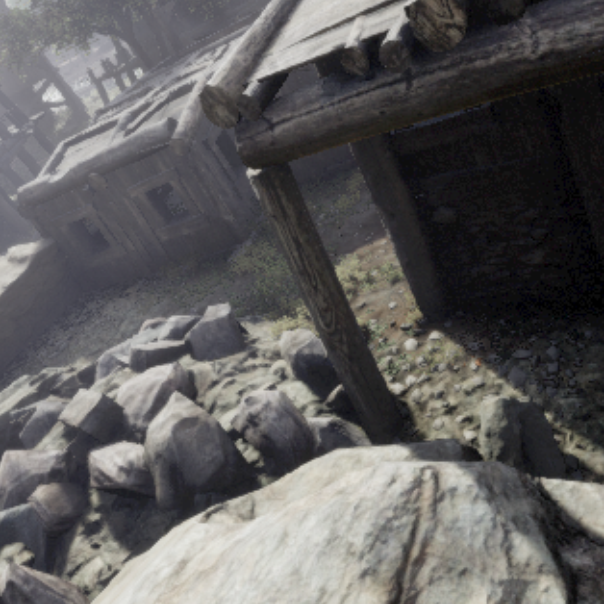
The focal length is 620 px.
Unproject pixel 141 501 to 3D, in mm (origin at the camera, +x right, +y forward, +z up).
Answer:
(-1791, 7626, -2161)

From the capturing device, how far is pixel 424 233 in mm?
7951

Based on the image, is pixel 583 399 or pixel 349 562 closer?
pixel 349 562

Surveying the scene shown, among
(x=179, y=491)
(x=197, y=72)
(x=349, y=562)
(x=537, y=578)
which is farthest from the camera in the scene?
(x=197, y=72)

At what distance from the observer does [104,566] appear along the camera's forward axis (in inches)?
280

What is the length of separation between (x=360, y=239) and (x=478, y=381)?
4723mm

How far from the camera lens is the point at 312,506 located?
4.86 m

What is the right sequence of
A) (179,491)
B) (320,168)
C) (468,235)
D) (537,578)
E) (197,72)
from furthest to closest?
(197,72) → (320,168) → (468,235) → (179,491) → (537,578)

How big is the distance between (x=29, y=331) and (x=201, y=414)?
341 inches

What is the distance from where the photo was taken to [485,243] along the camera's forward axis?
761 cm

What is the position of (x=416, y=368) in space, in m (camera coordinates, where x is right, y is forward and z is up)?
(1.49, 8.08, -0.78)

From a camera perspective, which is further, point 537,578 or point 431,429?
point 431,429

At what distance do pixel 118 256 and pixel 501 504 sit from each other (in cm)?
1173

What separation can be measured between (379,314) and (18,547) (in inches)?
204

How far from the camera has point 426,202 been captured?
25.3 ft

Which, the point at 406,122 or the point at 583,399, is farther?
the point at 583,399

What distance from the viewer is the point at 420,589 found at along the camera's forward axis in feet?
13.9

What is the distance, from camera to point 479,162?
274 inches

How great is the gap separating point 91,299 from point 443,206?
396 inches

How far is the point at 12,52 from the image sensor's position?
84.6ft

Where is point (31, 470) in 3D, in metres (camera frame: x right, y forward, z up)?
(-3.17, 7.96, -1.89)

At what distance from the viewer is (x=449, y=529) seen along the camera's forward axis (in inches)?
173

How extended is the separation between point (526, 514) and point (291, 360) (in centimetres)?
438
